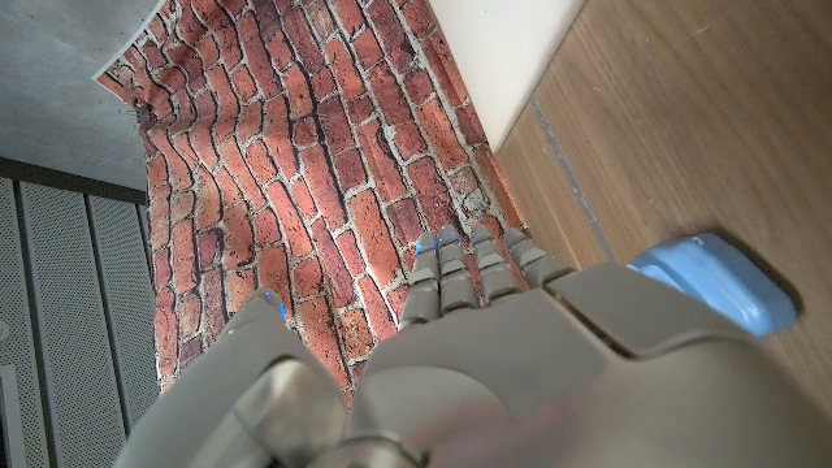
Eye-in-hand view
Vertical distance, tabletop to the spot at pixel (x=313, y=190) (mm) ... 379
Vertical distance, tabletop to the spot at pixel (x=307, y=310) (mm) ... 477
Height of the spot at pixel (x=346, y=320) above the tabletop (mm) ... 410
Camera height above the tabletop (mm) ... 134
